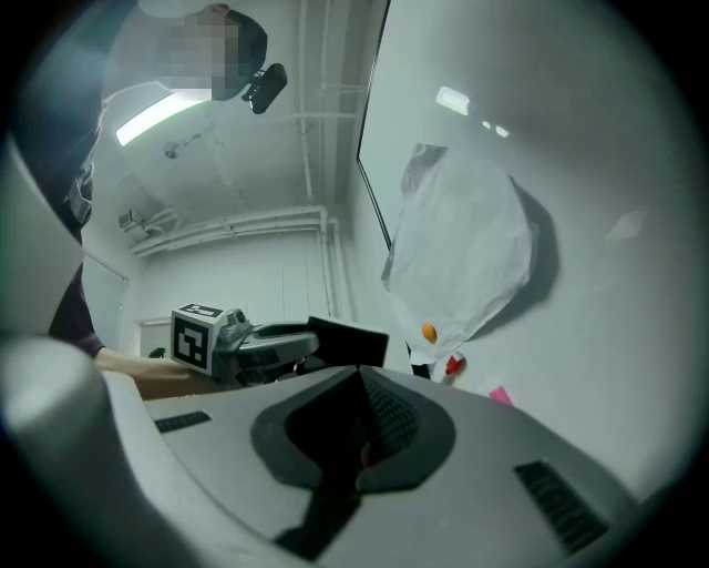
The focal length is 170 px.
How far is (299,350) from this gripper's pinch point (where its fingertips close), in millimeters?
109

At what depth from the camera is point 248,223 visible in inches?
77.06

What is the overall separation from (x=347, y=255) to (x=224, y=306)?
1.757 metres

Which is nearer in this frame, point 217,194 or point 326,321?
point 326,321

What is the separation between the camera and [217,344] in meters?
0.151

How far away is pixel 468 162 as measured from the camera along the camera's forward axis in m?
0.115

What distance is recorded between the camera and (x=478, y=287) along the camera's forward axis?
0.474 ft

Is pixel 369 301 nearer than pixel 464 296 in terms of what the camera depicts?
No

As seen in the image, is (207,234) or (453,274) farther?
(207,234)

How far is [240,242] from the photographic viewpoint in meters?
2.115

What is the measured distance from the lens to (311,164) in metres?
2.087

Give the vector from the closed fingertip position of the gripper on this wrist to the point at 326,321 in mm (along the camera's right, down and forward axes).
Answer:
(-35, -3, 101)

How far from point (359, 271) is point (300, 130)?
199.5 centimetres

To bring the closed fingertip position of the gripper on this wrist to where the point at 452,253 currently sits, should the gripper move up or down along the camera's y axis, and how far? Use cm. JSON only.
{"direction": "up", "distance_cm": 8.5}

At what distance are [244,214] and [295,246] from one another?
80.9cm

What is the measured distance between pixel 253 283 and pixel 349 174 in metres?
1.984

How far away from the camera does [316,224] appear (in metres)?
2.212

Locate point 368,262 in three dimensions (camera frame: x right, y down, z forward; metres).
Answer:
(0.102, -0.208, 1.778)

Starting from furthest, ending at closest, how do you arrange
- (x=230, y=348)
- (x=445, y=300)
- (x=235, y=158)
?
1. (x=235, y=158)
2. (x=445, y=300)
3. (x=230, y=348)

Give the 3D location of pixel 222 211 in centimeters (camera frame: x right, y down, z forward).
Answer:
(-227.1, -116.9, 218.9)

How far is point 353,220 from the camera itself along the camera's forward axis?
222.4cm

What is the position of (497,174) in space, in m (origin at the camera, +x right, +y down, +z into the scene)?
(0.104, -0.080, 0.090)

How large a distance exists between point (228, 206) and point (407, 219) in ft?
10.328

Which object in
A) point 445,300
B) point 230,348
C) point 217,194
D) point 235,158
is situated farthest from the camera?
point 217,194

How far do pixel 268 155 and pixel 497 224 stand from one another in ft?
8.924

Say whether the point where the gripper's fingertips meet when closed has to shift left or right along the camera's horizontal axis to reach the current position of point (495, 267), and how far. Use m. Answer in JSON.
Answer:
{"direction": "right", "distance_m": 0.123}

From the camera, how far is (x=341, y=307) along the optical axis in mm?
1930
